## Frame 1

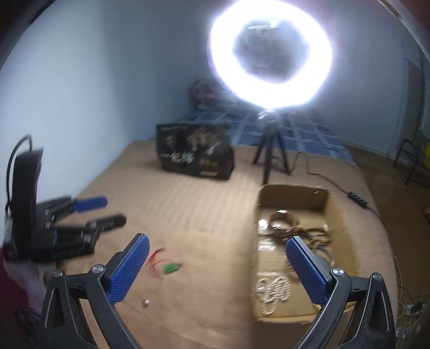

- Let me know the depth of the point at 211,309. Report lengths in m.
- The point at 211,309 appears at a camera distance of 0.210 meters.
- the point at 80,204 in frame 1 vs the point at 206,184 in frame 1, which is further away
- Between the point at 80,204 in frame 1 and the point at 206,184 in frame 1, the one lying at greater depth is the point at 206,184 in frame 1.
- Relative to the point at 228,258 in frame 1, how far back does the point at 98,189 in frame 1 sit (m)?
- Compared with the point at 228,258 in frame 1, the point at 98,189 in frame 1 is farther from the lens by 0.187 meters.
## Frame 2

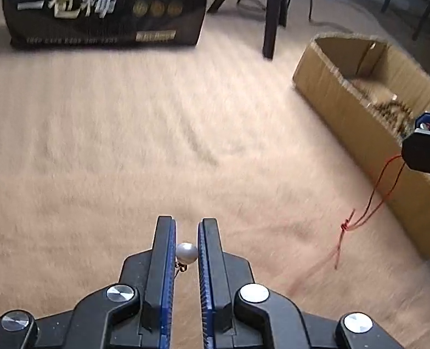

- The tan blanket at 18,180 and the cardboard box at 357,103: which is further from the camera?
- In this photo, of the tan blanket at 18,180 and the cardboard box at 357,103, the more distant one is the cardboard box.
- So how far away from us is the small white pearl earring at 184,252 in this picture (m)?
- The depth of the small white pearl earring at 184,252 is 0.123 meters.
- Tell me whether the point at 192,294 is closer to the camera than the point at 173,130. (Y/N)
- Y.
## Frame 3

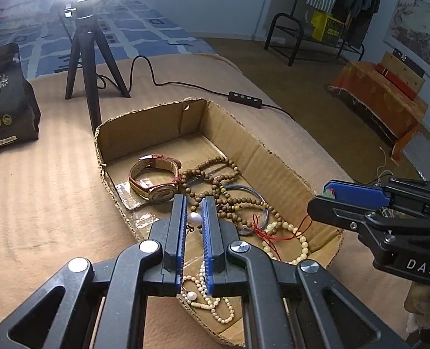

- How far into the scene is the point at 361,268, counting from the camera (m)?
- The range from the camera to the point at 361,268 is 0.262 meters.
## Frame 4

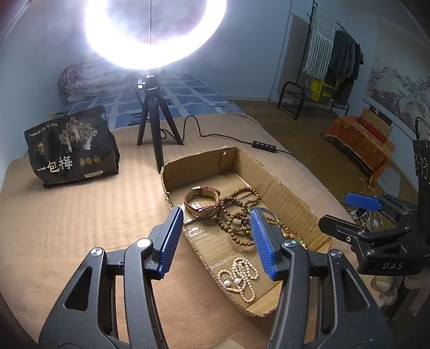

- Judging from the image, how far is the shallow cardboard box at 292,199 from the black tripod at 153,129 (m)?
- The estimated distance from the black tripod at 153,129 to the shallow cardboard box at 292,199 is 0.299 meters.
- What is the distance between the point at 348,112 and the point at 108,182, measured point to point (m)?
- The distance separating the point at 348,112 and the point at 108,182 is roughly 3.376 meters.
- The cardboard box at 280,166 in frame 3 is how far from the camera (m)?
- The depth of the cardboard box at 280,166 in frame 3 is 0.268 meters.
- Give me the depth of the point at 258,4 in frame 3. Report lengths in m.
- The camera sees the point at 258,4 in frame 3 at a depth of 1.627 meters.
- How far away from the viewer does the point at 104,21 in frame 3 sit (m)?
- The depth of the point at 104,21 in frame 3 is 0.701 meters.
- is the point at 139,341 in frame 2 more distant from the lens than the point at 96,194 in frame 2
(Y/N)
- N.
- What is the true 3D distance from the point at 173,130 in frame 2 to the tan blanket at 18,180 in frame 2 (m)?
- Measured in 3D, the distance from the point at 173,130 in frame 2 to the tan blanket at 18,180 in frame 2 is 0.142 meters.
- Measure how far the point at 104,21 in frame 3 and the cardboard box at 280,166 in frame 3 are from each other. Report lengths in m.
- Taking depth into account, the point at 104,21 in frame 3 and the cardboard box at 280,166 in frame 3 are 0.919 meters apart.
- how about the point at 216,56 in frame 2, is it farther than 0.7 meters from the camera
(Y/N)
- N.
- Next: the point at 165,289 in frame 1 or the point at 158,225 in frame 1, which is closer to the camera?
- Of the point at 165,289 in frame 1 and the point at 158,225 in frame 1, nearest the camera position is the point at 165,289 in frame 1.
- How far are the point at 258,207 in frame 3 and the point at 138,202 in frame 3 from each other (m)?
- As the crow flies, the point at 258,207 in frame 3 to the point at 138,202 in frame 3 is 0.147 meters.
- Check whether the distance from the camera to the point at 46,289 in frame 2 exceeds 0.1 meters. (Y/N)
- Y.
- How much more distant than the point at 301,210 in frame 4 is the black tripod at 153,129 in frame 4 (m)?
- Along the optical axis, the black tripod at 153,129 in frame 4 is offset behind the point at 301,210 in frame 4 by 0.077 meters.
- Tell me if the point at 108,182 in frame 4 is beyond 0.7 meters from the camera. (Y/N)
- N.
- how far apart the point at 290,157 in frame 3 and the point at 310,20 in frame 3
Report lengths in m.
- distance from the point at 290,157 in frame 3 to the point at 310,20 in frame 3 is roughly 2.165 meters
